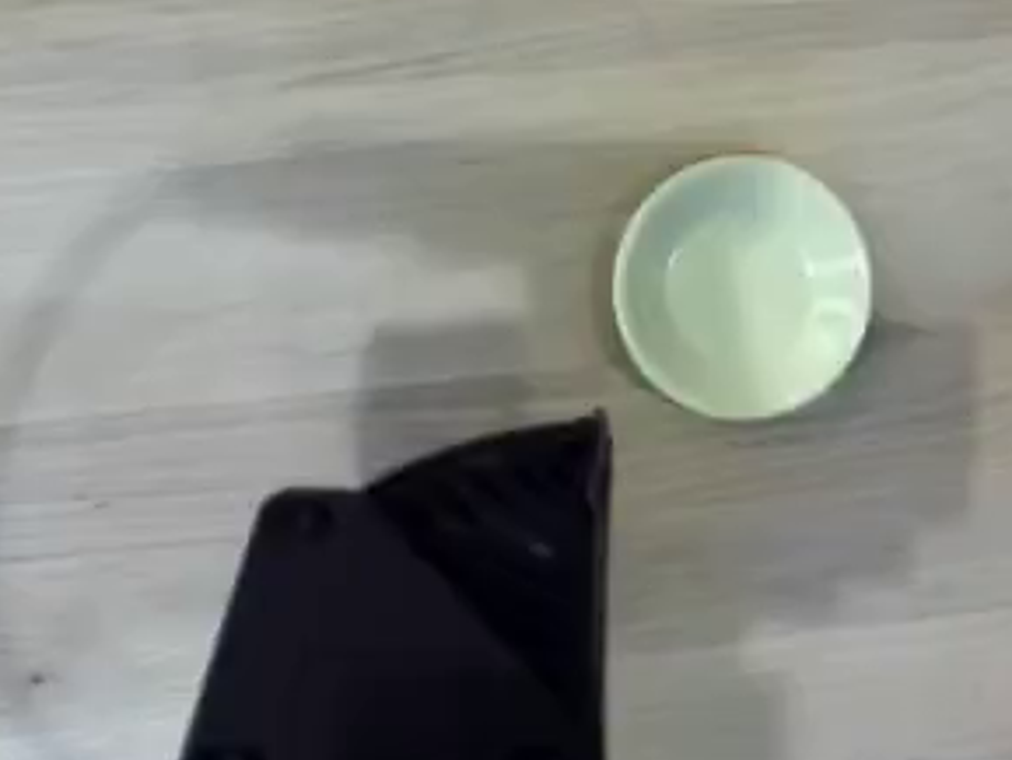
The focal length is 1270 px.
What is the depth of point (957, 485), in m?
0.410
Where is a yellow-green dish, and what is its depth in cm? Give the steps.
Pixel: (740, 285)
Opposite edges: (742, 155), (742, 418)
Apparent span = 418 - 155 = 263 px
True span ≈ 8.0 cm
Depth = focal length × true span / apparent span = 1270 × 8.0 / 263 = 38.6 cm
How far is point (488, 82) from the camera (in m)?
0.385
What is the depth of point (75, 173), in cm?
37.2
